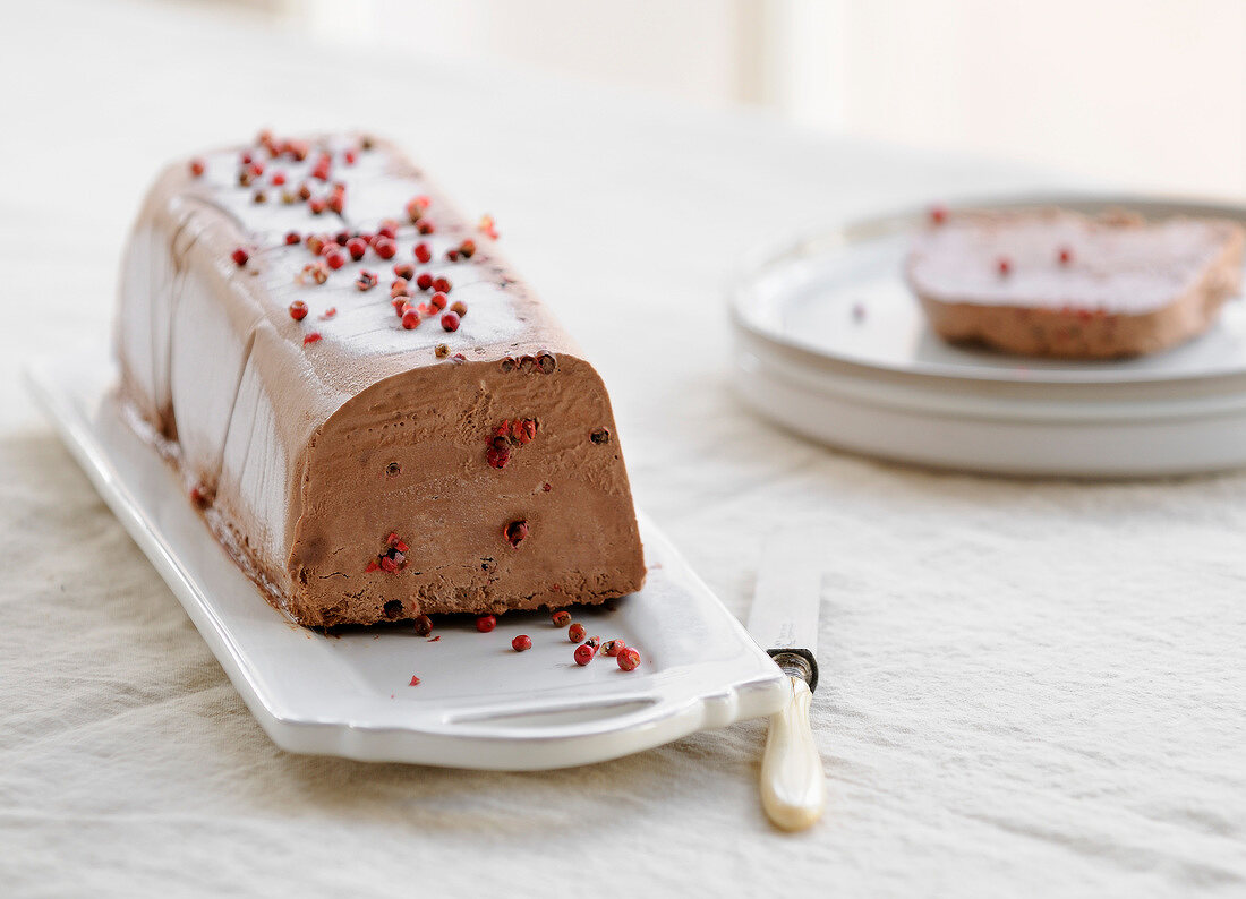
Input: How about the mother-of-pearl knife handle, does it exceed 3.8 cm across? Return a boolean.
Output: False
